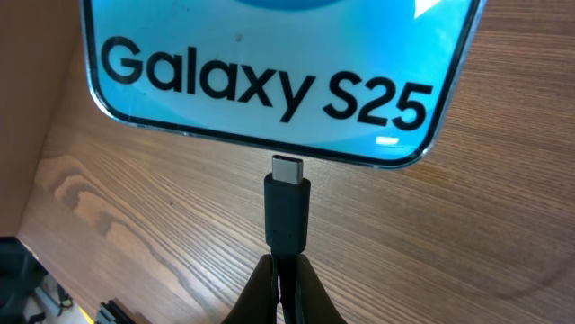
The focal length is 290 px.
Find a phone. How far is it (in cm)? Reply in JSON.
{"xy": [312, 77], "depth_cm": 5.4}
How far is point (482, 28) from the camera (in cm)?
28.4
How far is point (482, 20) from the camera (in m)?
0.285
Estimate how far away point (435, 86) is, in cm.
5.2
